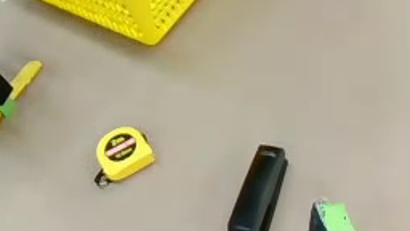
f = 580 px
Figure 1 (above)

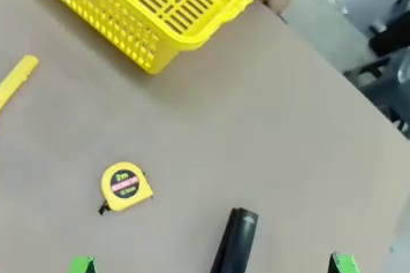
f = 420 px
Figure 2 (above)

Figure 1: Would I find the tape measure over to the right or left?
left
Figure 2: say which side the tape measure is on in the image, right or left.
left
